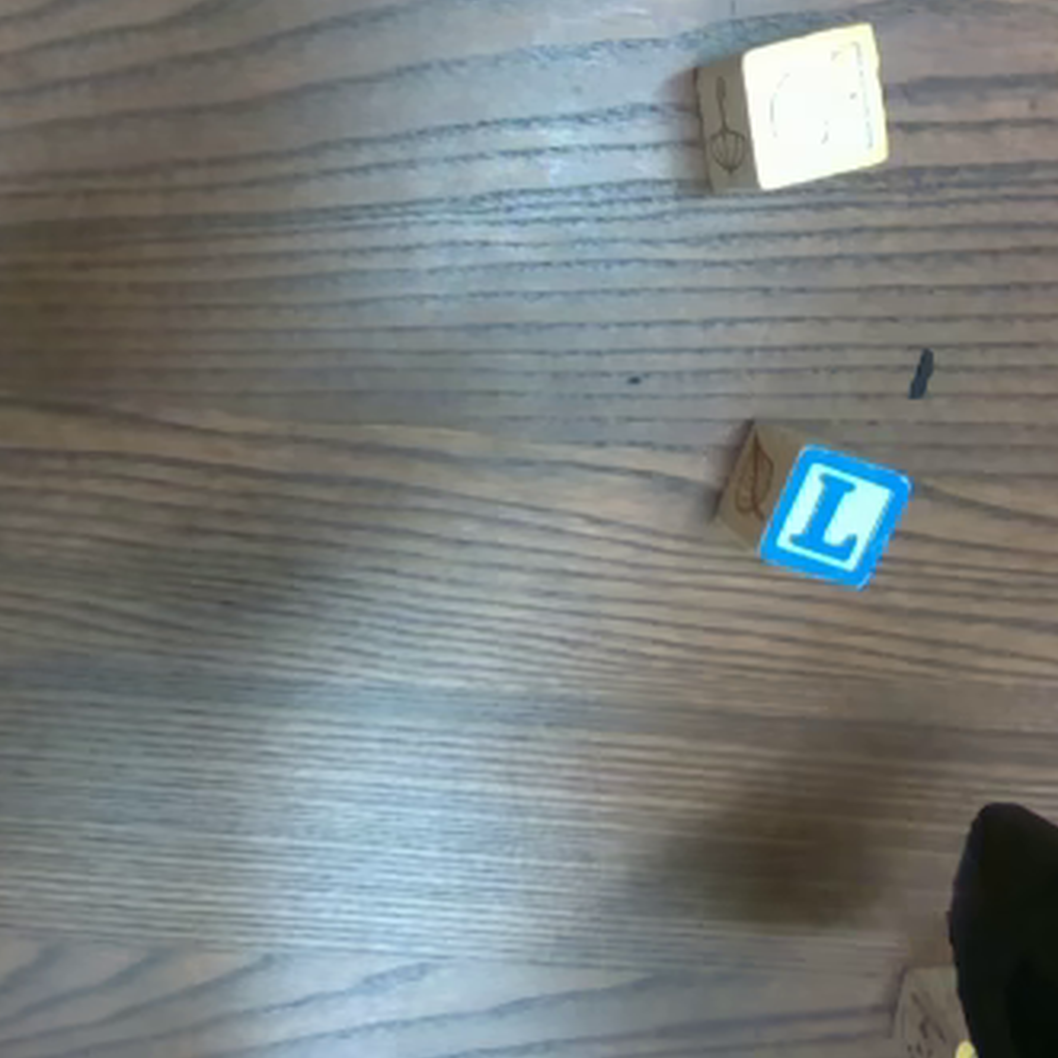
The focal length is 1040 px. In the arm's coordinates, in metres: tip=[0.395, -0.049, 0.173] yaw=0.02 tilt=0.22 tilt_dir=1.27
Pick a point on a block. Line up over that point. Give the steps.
Block: pixel (791, 94)
Where the gripper would land: (348, 449)
Error right in the picture ≈ 0.096 m
Error up in the picture ≈ 0.085 m
Picture right, in the arm's axes = (cos(yaw), sin(yaw)) = (cos(0.02), sin(0.02)) = (1.000, 0.020)
Picture up, in the arm's axes = (-sin(yaw), cos(yaw)) = (-0.020, 1.000)
Move = error right · picture right + error up · picture up = 0.096 · (1.000, 0.020) + 0.085 · (-0.020, 1.000) = (0.094, 0.087) m
Target = tip + move = (0.395, -0.049) + (0.094, 0.087) = (0.489, 0.038) m
Length of the move = √(0.094² + 0.087²) = 0.128 m
Lined up already (within 0.02 m)? 0.128 ≥ 0.02, so no
